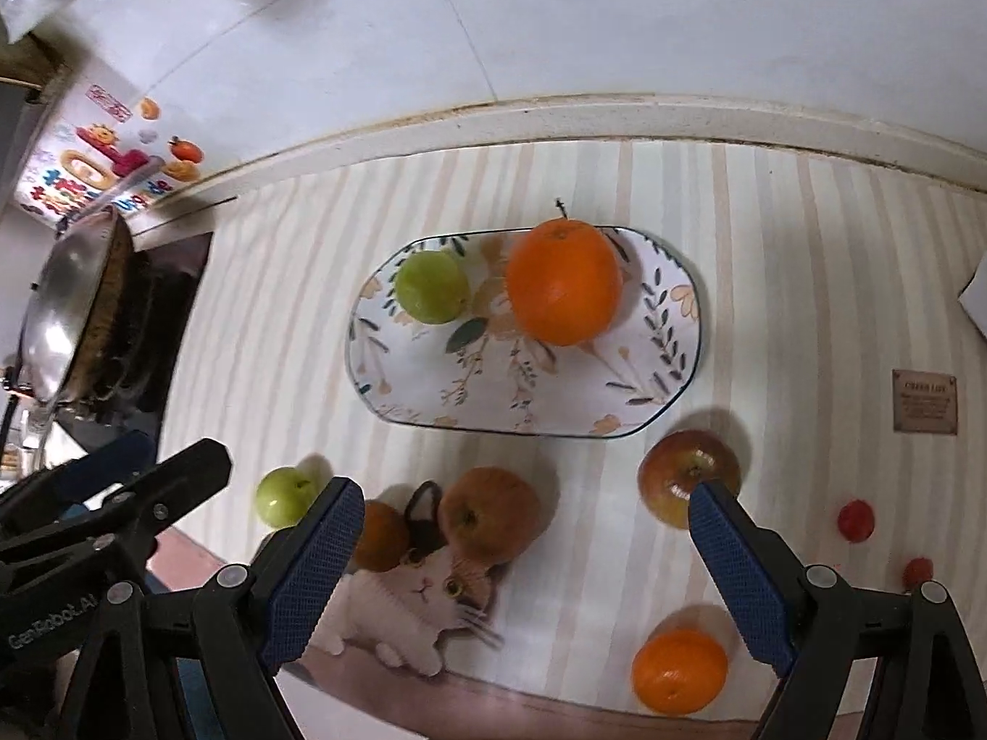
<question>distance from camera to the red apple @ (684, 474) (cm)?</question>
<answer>It's roughly 23.8 cm from the lens.</answer>
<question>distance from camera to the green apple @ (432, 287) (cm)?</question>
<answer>It's roughly 31.4 cm from the lens.</answer>
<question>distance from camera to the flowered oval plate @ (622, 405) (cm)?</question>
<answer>It's roughly 29.7 cm from the lens.</answer>
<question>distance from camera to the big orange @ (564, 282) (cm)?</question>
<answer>It's roughly 26.5 cm from the lens.</answer>
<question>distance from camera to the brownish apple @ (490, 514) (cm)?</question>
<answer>It's roughly 25.5 cm from the lens.</answer>
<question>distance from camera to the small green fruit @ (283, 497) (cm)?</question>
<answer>It's roughly 31.3 cm from the lens.</answer>
